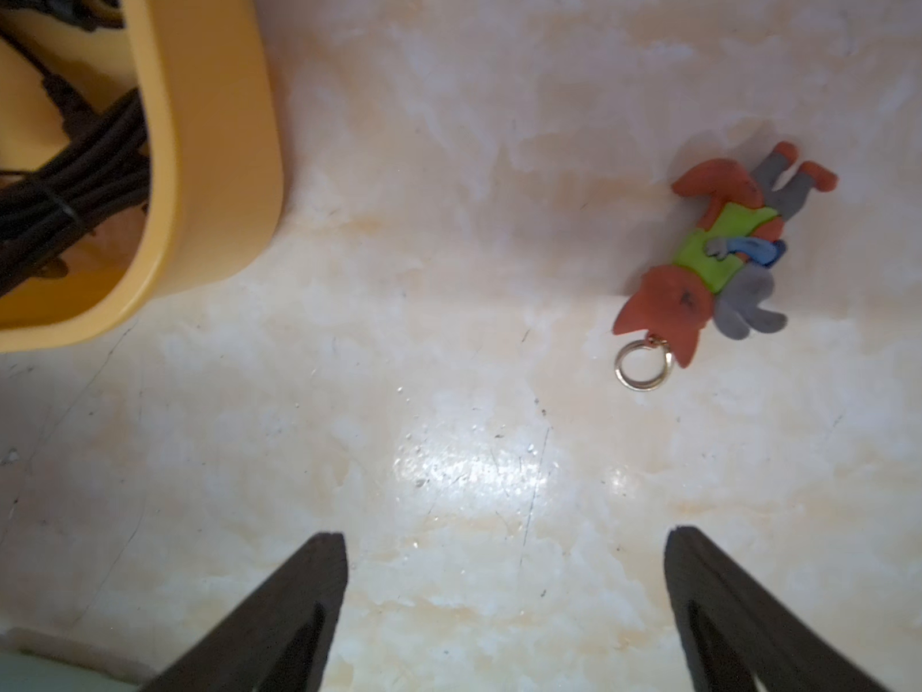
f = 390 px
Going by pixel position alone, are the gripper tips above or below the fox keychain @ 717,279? In the picture, the gripper tips are below the fox keychain @ 717,279.
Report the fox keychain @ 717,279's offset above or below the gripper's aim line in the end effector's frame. Move 4.6 centimeters up.
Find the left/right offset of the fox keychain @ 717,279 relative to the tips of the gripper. Maybe 7.4 centimeters to the right.
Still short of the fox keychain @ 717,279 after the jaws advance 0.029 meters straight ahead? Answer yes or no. yes
